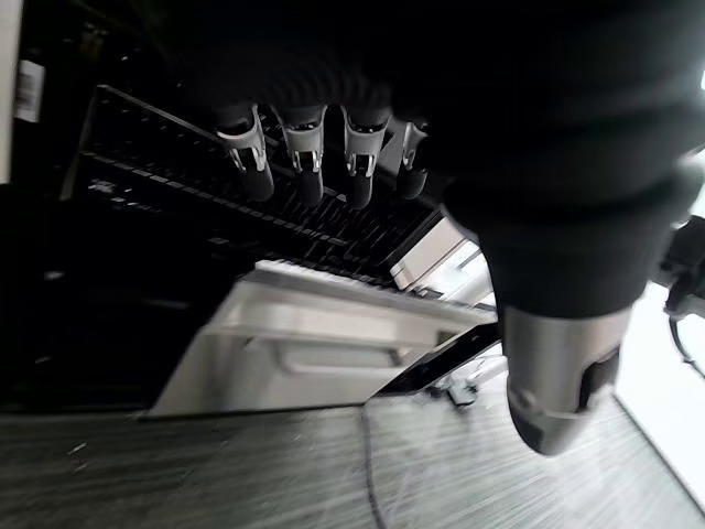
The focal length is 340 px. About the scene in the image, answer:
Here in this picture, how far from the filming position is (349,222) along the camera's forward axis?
60.1 cm

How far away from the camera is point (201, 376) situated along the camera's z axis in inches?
13.34

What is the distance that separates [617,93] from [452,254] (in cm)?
67.1

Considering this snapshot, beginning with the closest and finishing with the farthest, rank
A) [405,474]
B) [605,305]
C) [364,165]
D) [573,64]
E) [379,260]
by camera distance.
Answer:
1. [573,64]
2. [605,305]
3. [364,165]
4. [379,260]
5. [405,474]

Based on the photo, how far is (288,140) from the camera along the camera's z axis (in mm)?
151

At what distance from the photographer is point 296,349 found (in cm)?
33.2

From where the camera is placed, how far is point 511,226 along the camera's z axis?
6.2cm

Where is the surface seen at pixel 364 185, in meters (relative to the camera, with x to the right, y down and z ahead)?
(0.002, -0.049, 0.174)

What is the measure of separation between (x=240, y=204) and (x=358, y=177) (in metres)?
0.414

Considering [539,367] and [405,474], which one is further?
[405,474]

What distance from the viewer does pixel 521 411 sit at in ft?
0.308

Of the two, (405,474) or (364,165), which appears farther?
(405,474)

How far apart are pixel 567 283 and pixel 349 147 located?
0.380 ft

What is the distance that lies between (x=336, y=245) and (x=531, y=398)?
1.824 ft

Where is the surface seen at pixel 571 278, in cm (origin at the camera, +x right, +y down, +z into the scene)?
(3.9, -0.1, 6.4)

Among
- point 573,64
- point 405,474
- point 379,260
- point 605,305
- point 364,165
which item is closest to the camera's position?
point 573,64

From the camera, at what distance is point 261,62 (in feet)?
0.225

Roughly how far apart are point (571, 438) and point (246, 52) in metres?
0.123

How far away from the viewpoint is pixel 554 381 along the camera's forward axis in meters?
0.081

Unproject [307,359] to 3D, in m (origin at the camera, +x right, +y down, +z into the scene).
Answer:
(-0.051, 0.076, 0.342)

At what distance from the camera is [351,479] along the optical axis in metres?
0.807

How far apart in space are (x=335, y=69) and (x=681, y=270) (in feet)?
1.096
